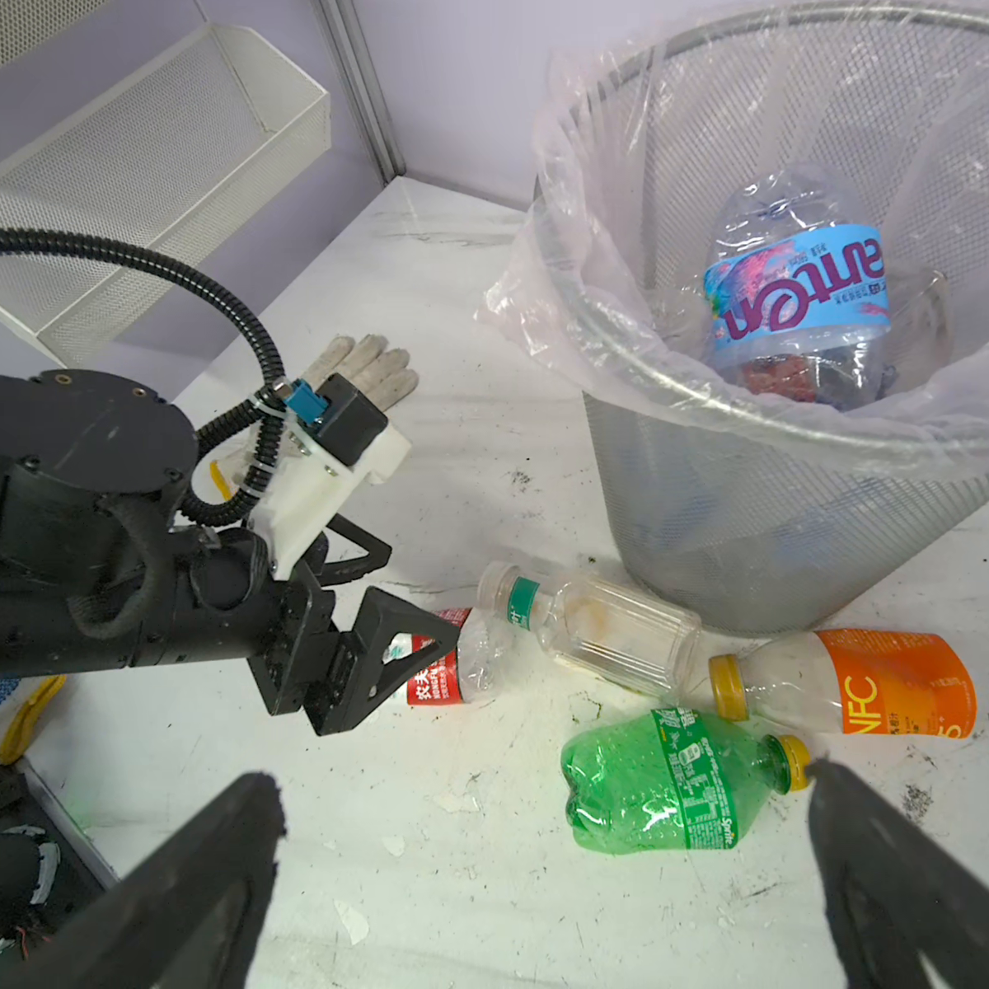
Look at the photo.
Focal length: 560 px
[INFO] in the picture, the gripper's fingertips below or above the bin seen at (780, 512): below
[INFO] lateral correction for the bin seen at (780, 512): right
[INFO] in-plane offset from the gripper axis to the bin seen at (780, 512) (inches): right: 4.2, then down: 1.2
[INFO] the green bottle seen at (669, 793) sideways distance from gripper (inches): right: 3.2
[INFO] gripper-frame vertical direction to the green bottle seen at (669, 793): down
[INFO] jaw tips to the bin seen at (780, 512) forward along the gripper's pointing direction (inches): 5.6
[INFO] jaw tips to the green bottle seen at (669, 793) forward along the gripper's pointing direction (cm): 15.3
